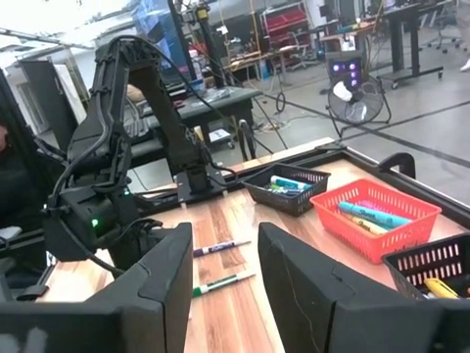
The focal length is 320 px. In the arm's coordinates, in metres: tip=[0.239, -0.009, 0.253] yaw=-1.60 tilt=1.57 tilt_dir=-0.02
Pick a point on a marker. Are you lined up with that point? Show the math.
Marker: pixel (206, 288)
Going straight down, the gripper lands: below the picture
Offset right in the picture ≈ -0.058 m
Offset up in the picture ≈ 0.302 m
Picture right, in the arm's axes = (cos(yaw), sin(yaw)) = (cos(-1.60), sin(-1.60)) = (-0.029, -1.000)
Picture up, in the arm's axes = (-sin(yaw), cos(yaw)) = (1.000, -0.029)
Move = offset right · picture right + offset up · picture up = -0.058 · (-0.029, -1.000) + 0.302 · (1.000, -0.029) = (0.304, 0.049) m
Goal = tip + move = (0.239, -0.009) + (0.304, 0.049) = (0.543, 0.040) m
Length of the move = √(0.304² + 0.049²) = 0.308 m
Lined up (within 0.02 m)? 0.308 ≥ 0.02, so no
